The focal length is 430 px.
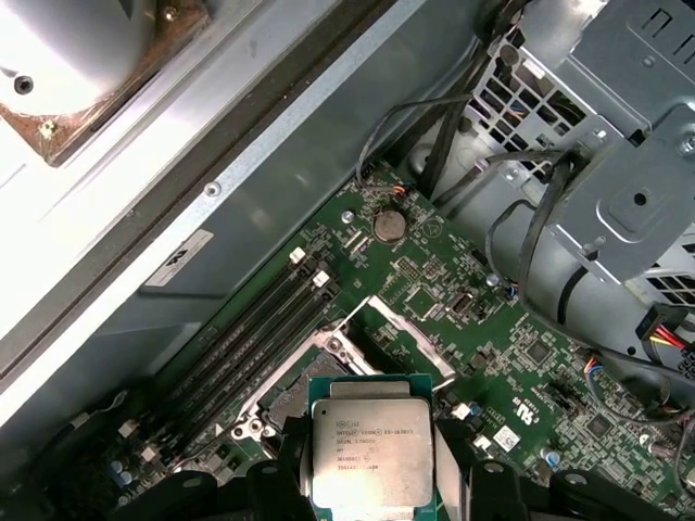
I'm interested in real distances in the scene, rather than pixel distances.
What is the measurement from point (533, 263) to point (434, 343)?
0.280 ft

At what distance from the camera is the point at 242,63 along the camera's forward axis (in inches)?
12.08

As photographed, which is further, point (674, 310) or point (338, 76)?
point (674, 310)

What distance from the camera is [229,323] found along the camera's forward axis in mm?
273

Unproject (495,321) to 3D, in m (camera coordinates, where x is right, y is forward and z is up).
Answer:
(0.094, 0.273, -0.035)

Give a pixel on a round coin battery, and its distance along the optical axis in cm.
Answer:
[388,225], 27.4 cm

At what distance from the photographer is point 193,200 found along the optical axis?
130 mm

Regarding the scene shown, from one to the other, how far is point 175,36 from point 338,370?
26.1 centimetres

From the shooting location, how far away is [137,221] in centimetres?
13.0

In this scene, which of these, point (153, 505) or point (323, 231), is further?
point (323, 231)

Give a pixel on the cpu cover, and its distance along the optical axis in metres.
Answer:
(422, 342), 0.269 metres

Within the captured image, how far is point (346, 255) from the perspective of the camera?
0.914 ft

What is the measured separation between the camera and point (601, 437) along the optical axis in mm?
265

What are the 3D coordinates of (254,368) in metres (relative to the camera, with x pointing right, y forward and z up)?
(-0.059, 0.274, -0.065)

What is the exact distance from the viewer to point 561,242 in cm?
20.3

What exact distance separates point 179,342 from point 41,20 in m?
0.21

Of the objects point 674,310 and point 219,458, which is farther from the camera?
point 219,458

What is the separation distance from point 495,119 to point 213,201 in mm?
205

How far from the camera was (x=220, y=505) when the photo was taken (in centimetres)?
10.1
